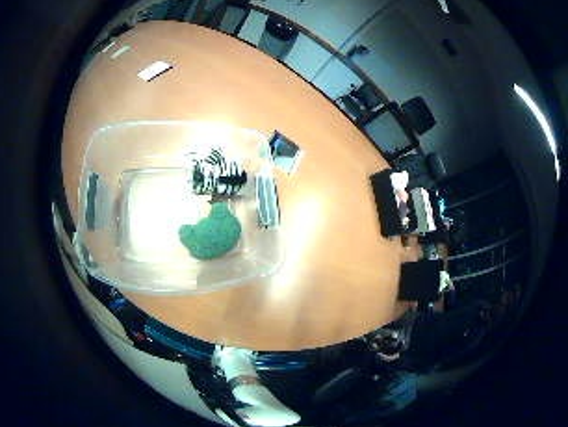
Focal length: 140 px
Operator: Work out how far the surface at (297, 294) is from the camera's viewpoint. Round it.
Robot: 0.43 m or so.
Operator: I'd like to know the distance between the surface at (318, 129) and the surface at (379, 296). Round it.
Robot: Around 0.96 m.
Operator: please estimate depth for the surface at (275, 294)
Round it.
Robot: Approximately 0.40 m.
Operator: Of the surface at (422, 160) and the surface at (199, 80), is the latter farther from the camera?
Robot: No.
